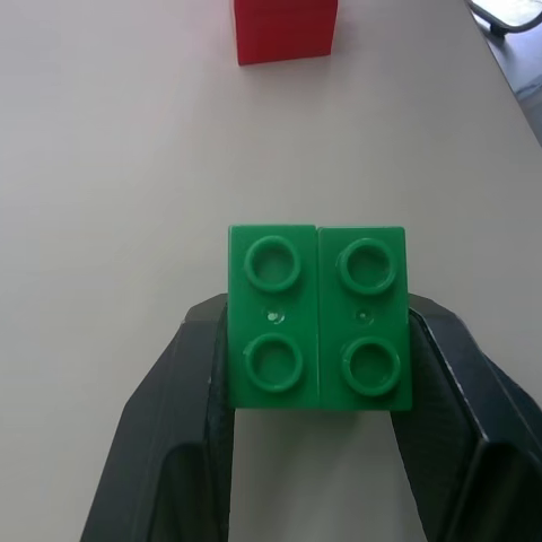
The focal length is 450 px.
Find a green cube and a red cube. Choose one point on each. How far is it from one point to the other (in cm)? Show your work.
Green cube: at (272, 318), depth ≈ 7.9 cm
Red cube: at (274, 28), depth ≈ 15.2 cm
Difference in the image plane ≈ 9.2 cm
Depth difference = 15.2 − 7.9 = 7.3 cm
Distance = √(difference in the image plane² + depth difference²) = √(9.2² + 7.3²) = 11.7 cm
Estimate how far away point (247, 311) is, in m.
0.080
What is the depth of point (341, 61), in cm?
16.3
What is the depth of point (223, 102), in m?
0.157
